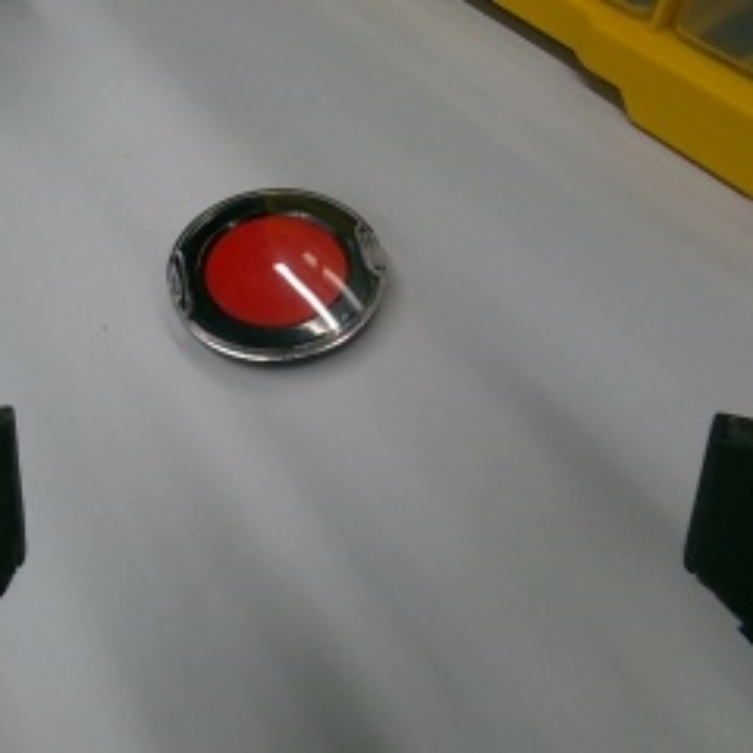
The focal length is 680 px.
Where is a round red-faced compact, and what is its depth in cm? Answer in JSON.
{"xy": [277, 258], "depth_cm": 19.6}
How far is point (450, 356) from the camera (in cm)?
18.6
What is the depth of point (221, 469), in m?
0.170
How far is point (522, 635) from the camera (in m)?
0.147
